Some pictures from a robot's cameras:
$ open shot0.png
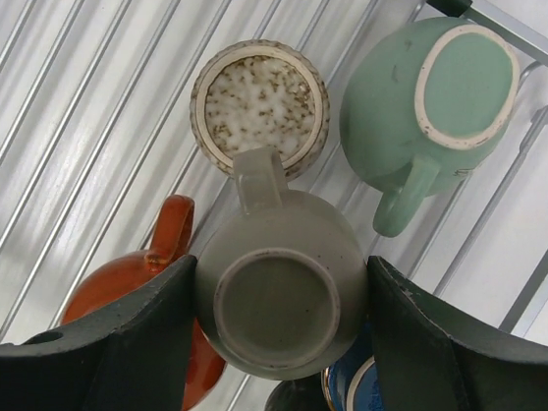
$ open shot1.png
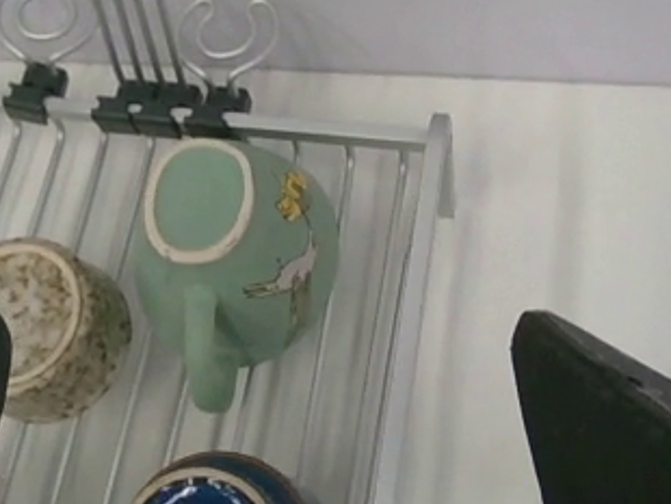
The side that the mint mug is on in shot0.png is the right.
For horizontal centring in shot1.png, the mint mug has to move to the right.
